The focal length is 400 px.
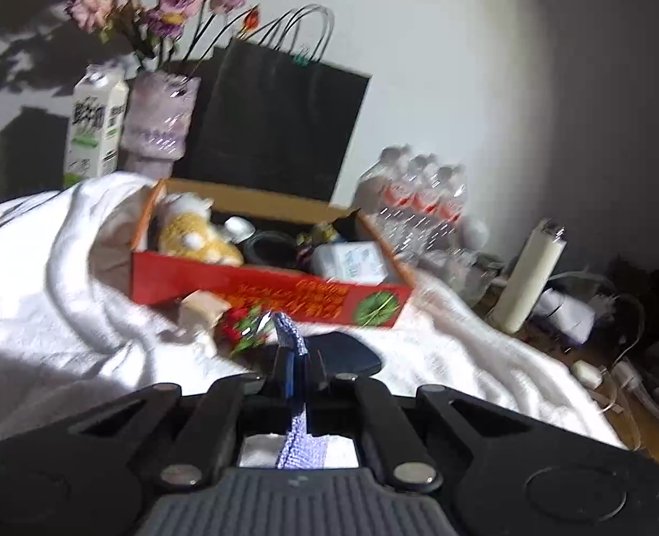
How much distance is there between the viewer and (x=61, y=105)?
0.64 metres

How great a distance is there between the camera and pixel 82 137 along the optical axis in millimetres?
530

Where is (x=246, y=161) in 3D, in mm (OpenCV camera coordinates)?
(-140, -182, 657)

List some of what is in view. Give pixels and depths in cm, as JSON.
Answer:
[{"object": "red box", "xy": [272, 287], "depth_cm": 42.7}]

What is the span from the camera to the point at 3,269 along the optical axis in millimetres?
319

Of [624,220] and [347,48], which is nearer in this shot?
[347,48]

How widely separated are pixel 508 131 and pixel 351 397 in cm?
87.6

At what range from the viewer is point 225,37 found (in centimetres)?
64.5

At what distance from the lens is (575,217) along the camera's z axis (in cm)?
92.5

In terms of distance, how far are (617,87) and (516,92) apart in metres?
0.36

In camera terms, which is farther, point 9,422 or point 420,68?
point 420,68

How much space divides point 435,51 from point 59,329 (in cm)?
79.3

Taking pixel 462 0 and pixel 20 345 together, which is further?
pixel 462 0

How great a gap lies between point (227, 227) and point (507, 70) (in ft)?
2.24

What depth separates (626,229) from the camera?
97.5cm

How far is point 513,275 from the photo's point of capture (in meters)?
0.68

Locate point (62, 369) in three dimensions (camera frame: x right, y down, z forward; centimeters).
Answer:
(-21.7, 8.5, 26.7)

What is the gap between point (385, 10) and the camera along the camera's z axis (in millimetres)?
656
